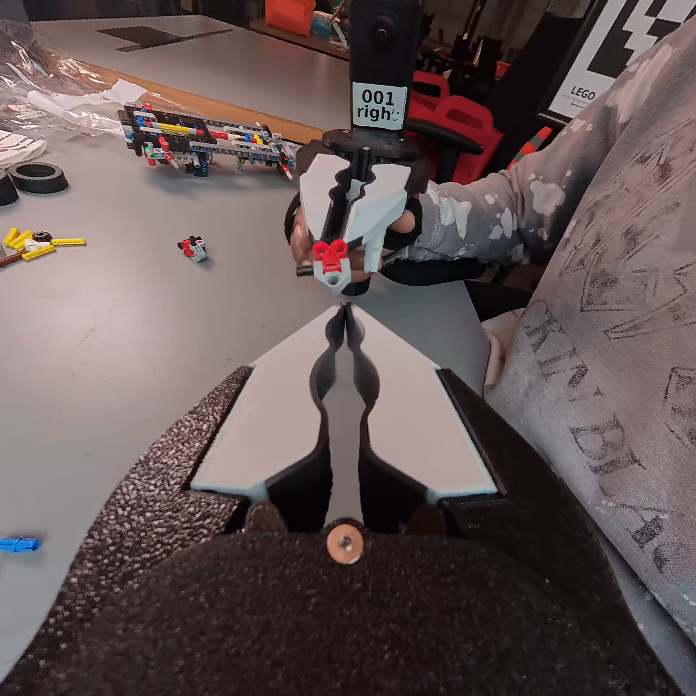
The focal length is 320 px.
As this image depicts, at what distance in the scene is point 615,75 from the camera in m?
0.53

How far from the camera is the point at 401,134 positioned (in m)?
0.25

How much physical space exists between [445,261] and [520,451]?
348 mm

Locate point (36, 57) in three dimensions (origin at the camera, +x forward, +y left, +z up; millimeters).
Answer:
(445, 448, 419)

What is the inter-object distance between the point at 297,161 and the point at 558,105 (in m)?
0.69

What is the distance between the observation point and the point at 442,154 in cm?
83.9

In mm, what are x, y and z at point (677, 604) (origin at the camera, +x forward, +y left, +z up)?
(162, -164, -127)

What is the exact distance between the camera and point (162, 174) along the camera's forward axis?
1.327ft

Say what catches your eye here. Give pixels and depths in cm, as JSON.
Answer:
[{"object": "red-and-grey assembly", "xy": [330, 265], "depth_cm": 14.4}, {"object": "long lego chassis", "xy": [207, 142], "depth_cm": 39.5}]

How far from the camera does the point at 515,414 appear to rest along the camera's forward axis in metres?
0.24

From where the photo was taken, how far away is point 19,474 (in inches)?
6.56

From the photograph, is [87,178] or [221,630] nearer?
[221,630]

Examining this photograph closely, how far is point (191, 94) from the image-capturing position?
540 millimetres

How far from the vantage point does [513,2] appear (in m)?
4.22

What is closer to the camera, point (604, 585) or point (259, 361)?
point (604, 585)

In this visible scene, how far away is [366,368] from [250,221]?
34.5 centimetres

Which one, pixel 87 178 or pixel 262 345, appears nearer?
pixel 262 345

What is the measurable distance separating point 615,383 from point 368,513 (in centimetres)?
17.7
